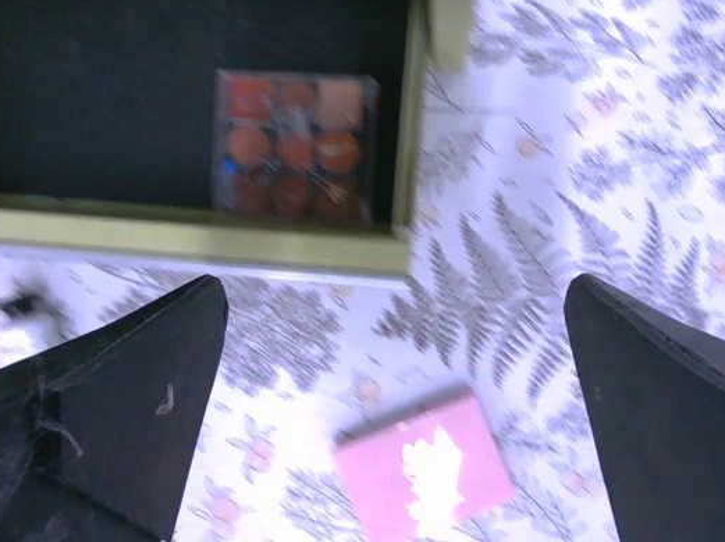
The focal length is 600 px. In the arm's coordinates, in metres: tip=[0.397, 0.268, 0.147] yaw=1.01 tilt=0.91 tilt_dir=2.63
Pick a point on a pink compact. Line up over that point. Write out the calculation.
Pink compact: at (423, 471)
Spot straight below the gripper: (410, 271)
Error right in the image ≈ 0.003 m
Error up in the image ≈ -0.096 m
Image right, in the arm's axes = (cos(yaw), sin(yaw)) = (cos(1.01), sin(1.01)) = (0.532, 0.847)
Image up, in the arm's axes = (-sin(yaw), cos(yaw)) = (-0.847, 0.532)
Move = error right × image right + error up × image up = 0.003 × (0.532, 0.847) + (-0.096) × (-0.847, 0.532) = (0.083, -0.049) m
Goal = tip + move = (0.397, 0.268) + (0.083, -0.049) = (0.480, 0.219) m
Distance to move = √(0.083² + (-0.049)²) = 0.096 m
Lined up before moving (within 0.02 m)? 0.096 ≥ 0.02, so no
